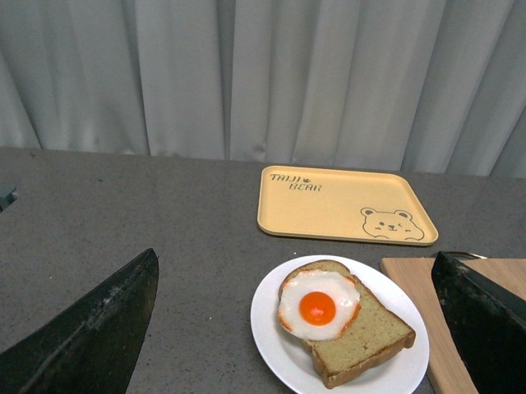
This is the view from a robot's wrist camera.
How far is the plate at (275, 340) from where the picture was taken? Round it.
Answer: 36 cm
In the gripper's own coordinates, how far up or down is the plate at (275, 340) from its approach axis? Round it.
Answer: Down 24 cm
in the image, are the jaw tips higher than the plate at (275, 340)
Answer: Yes
